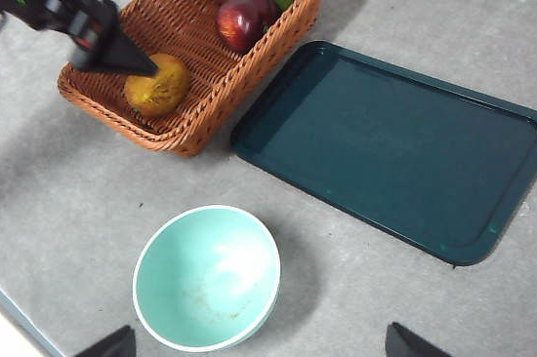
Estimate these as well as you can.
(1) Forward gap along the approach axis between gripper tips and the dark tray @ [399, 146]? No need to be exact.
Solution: About 31 cm, forward only.
